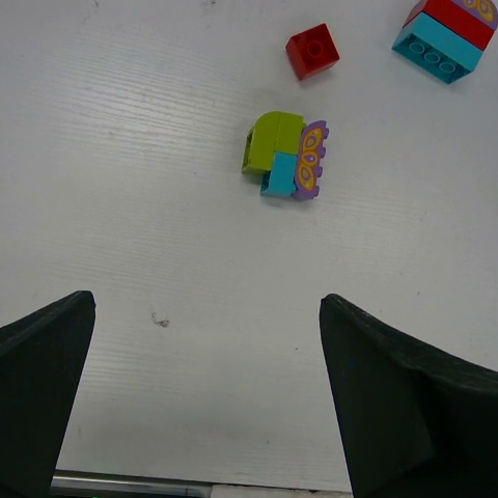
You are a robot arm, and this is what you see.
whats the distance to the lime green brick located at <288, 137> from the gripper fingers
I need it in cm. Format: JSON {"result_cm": 20.9}
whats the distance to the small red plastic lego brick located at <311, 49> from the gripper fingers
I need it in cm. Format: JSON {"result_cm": 26.6}
